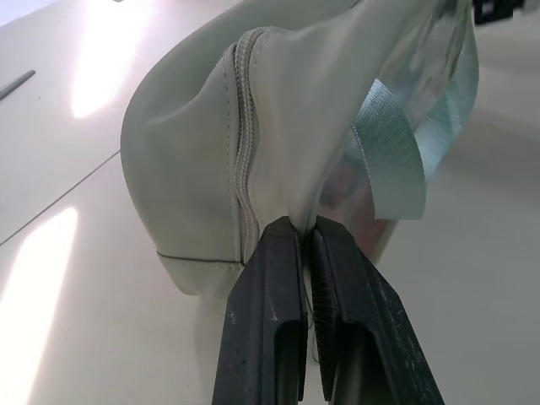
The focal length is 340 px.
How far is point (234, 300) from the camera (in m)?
0.067
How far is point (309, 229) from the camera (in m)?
0.089
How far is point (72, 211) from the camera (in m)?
0.266
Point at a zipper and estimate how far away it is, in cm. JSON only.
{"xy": [248, 135], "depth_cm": 10.8}
